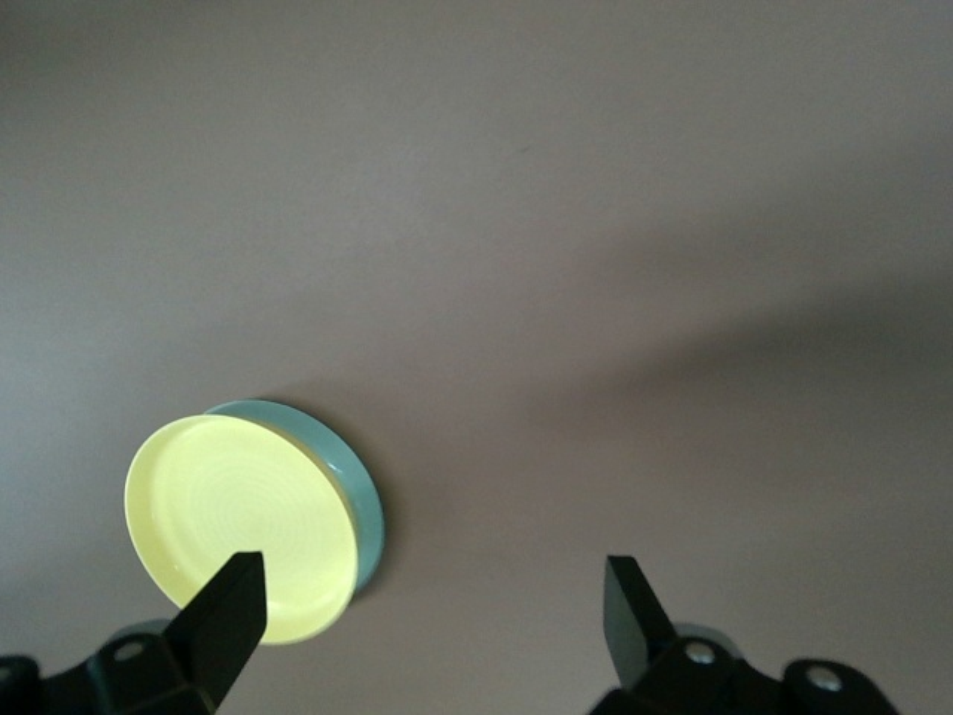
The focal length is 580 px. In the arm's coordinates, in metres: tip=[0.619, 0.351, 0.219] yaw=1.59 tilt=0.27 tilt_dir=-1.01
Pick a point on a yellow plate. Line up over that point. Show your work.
Yellow plate: pixel (219, 484)
Going straight down, the gripper lands at: (536, 370)
Gap right in the picture ~ -0.227 m
Gap up in the picture ~ -0.091 m
Picture right, in the arm's axes = (cos(yaw), sin(yaw)) = (cos(1.59), sin(1.59)) = (-0.019, 1.000)
Picture up, in the arm's axes = (-sin(yaw), cos(yaw)) = (-1.000, -0.019)
Move = gap right * picture right + gap up * picture up = -0.227 * (-0.019, 1.000) + (-0.091) * (-1.000, -0.019) = (0.095, -0.225) m
Target = tip + move = (0.619, 0.351) + (0.095, -0.225) = (0.714, 0.126) m
Distance to move = sqrt(0.095**2 + (-0.225)**2) = 0.244 m
Lined up before moving (within 0.02 m)? 0.244 >= 0.02, so no
